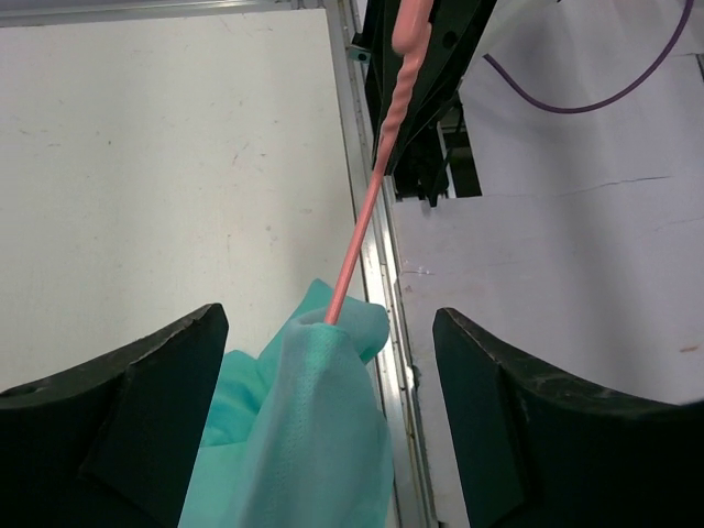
Question: Would you say pixel column 114, row 370 or pixel column 246, row 59 is farther from the camera?
Answer: pixel column 246, row 59

Question: In terms of depth, which comes first from the camera: pixel column 513, row 388 or pixel column 678, row 323?
Answer: pixel column 513, row 388

Question: What's the z-distance of pixel column 496, row 124 from the camera in mm? Digits only.
Answer: 595

Question: the depth at pixel column 132, row 469 in mm? Digits only.
Answer: 88

